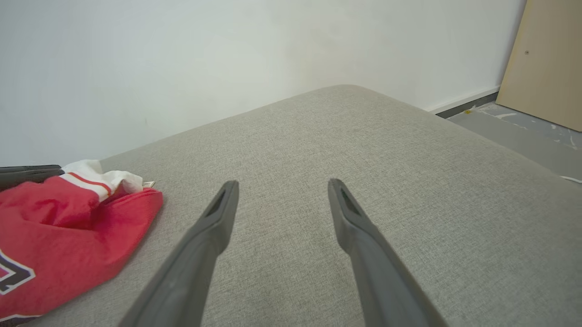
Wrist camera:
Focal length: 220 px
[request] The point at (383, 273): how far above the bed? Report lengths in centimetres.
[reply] 9.0 centimetres
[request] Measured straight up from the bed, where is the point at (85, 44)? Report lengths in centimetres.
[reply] 15.6 centimetres
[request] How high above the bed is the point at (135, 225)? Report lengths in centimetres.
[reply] 1.5 centimetres
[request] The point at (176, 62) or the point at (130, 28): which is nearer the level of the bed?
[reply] The point at (176, 62)
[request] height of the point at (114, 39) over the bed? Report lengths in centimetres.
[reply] 14.8 centimetres
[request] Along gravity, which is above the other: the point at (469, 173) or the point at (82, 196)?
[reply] The point at (82, 196)
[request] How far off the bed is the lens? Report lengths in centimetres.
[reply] 15.6 centimetres
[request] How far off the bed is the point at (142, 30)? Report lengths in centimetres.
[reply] 15.0 centimetres
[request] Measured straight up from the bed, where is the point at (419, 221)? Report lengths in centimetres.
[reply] 0.0 centimetres
